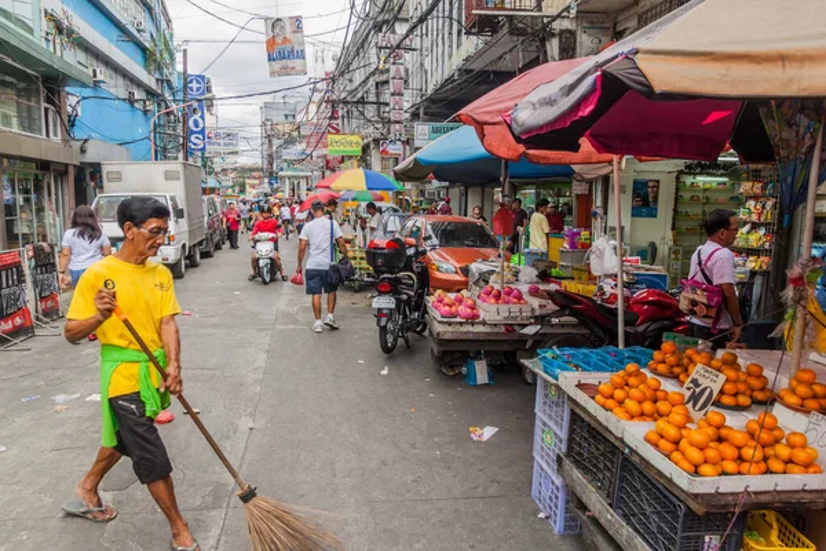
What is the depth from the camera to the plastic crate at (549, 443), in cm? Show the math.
Edges: (537, 415), (555, 472)
Physical span across the line of sight ≈ 39.1 cm
Span in the image = √((555 − 537)² + (472 − 415)²) = 60 px
Focal length ≈ 550 px
Distance = focal length × physical span / span in the image = 550 × 39.1 / 60 = 358.4 cm
